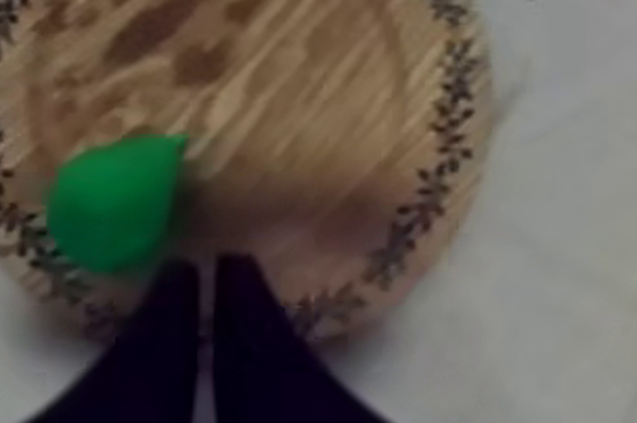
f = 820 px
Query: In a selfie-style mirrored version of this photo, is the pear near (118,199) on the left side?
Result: No.
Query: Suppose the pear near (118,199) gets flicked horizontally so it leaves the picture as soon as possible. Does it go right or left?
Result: Left.
